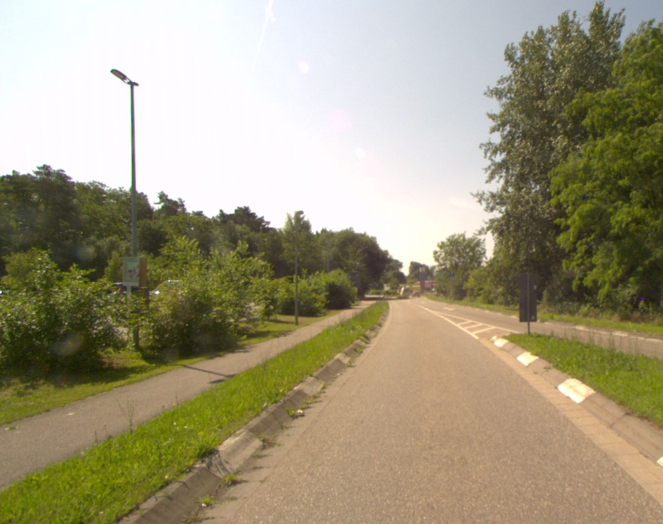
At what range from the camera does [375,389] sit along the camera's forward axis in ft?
25.6

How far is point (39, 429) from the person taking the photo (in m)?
7.67

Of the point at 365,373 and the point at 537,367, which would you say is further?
the point at 365,373

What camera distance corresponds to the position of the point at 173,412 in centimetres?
756

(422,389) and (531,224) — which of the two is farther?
(531,224)

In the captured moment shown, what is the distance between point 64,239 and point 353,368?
83348mm

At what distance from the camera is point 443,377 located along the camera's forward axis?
27.3ft

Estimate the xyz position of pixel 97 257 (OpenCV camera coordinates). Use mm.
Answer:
(-31834, -168, 78753)

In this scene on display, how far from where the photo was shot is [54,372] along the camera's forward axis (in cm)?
1182

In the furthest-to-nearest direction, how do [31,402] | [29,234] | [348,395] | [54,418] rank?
[29,234] > [31,402] > [54,418] > [348,395]

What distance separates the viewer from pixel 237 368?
11974 mm

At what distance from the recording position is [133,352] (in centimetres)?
1554

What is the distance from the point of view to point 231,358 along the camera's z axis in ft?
46.2

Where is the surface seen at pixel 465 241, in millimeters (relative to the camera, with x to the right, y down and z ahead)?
(19839, -3110, 64673)

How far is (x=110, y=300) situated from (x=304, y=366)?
648cm

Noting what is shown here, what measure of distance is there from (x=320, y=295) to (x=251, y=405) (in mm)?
35703

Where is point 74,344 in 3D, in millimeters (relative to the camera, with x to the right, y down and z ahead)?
(-5481, 1929, 12223)

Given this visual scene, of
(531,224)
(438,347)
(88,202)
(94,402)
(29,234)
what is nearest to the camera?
(94,402)

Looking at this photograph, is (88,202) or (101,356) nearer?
(101,356)

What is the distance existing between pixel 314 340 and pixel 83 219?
253ft

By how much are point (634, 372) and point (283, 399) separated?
17.5 feet

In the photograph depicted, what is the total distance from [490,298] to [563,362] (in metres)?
36.4

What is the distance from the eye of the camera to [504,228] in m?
30.5
